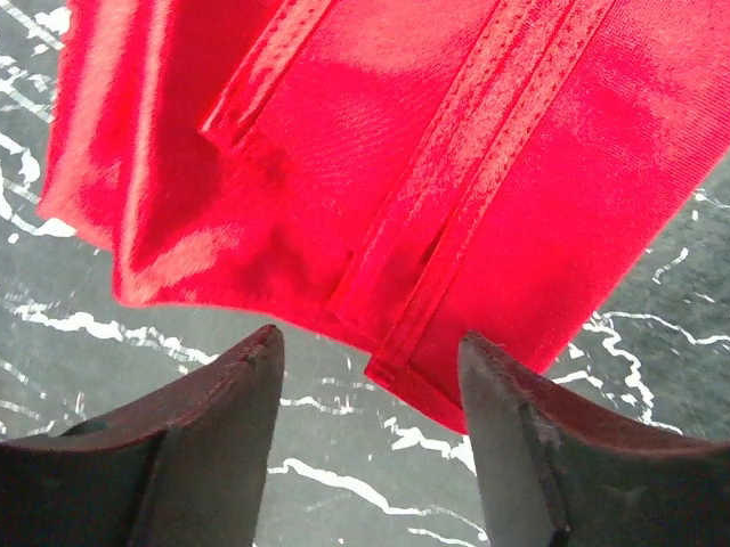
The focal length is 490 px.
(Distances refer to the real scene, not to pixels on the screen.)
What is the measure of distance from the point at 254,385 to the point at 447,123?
0.083 m

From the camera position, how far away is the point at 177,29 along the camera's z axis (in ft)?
0.388

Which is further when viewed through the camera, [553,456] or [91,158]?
[91,158]

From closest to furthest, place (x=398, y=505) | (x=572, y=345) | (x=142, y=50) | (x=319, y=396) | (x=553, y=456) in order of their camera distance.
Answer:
(x=553, y=456), (x=142, y=50), (x=572, y=345), (x=319, y=396), (x=398, y=505)

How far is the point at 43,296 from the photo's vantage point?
7.15 inches

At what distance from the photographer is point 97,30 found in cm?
12.9

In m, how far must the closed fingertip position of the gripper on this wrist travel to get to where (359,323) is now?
0.007

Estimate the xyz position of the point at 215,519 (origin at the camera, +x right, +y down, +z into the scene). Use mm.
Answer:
(-28, 46, 91)

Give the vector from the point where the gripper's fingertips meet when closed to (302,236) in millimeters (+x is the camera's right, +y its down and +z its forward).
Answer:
(-20, -30, 1)

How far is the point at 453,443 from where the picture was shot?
19.1 centimetres

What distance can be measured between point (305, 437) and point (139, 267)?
9.6 cm

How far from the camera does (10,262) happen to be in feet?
0.580

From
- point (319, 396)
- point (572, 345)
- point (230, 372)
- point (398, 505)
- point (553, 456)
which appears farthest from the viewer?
point (398, 505)

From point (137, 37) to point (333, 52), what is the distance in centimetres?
5.0

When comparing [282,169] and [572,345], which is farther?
[572,345]

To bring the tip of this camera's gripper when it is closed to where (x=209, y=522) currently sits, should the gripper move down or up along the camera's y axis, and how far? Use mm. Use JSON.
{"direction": "down", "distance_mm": 26}

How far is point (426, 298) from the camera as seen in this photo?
143 millimetres

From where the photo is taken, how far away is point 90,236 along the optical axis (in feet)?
0.525

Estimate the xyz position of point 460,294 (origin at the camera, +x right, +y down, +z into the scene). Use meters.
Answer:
(0.027, 0.006, 0.140)

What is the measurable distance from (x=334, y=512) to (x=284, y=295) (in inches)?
4.52

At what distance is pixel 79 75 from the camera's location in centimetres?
13.5

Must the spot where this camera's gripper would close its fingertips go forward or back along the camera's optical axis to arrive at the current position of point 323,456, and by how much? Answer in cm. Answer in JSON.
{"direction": "forward", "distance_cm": 5.2}

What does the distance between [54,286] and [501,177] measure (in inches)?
6.26

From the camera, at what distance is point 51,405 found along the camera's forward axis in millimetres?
206

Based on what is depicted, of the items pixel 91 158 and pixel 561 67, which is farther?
pixel 91 158

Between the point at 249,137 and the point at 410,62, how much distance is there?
47 mm

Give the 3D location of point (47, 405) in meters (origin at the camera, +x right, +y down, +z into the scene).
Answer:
(-0.133, 0.055, 0.206)
